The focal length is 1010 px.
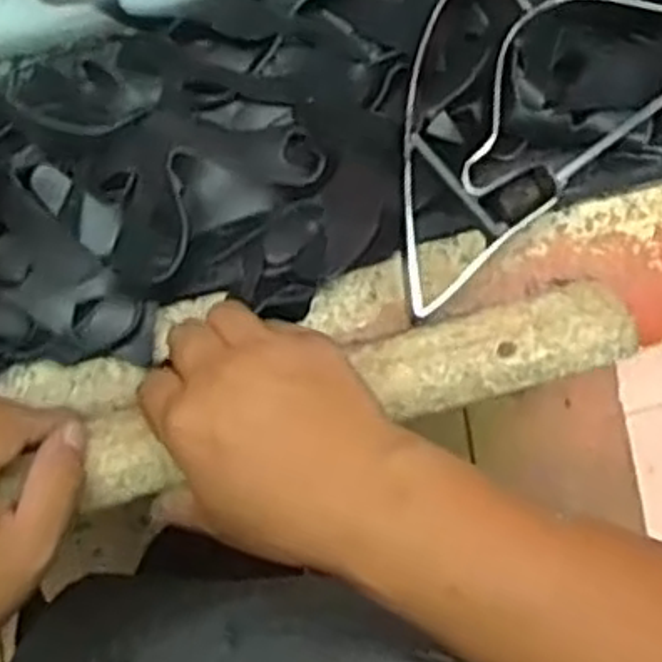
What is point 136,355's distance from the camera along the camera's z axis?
47.7 centimetres

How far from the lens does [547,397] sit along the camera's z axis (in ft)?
4.451

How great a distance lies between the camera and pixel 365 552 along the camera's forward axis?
1.245ft

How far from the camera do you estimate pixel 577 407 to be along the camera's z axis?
1.378 m

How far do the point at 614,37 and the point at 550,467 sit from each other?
938 mm

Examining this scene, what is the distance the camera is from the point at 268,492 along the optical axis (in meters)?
0.383

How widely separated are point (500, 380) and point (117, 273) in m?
0.182

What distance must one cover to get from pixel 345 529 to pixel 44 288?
0.185 metres

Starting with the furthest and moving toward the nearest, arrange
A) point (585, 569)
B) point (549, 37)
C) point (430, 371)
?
point (549, 37)
point (430, 371)
point (585, 569)

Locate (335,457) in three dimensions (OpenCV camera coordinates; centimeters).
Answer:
(0.1, 4.6, 38.4)

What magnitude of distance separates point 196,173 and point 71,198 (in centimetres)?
6.0

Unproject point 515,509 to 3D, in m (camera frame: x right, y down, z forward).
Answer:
(0.068, 0.065, 0.383)

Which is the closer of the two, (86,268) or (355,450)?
(355,450)

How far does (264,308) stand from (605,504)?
3.386ft

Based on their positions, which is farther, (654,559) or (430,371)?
(430,371)

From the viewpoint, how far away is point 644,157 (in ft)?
1.620

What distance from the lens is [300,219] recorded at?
0.485 metres

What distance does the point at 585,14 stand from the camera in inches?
19.82

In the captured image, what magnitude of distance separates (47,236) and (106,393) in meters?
0.080

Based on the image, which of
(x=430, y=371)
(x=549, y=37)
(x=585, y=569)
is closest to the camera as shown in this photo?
(x=585, y=569)

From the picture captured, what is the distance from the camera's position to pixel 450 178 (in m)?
0.462

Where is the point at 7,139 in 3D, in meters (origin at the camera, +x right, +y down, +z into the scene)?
(-0.157, -0.093, 0.482)

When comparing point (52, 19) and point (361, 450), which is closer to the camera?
point (361, 450)
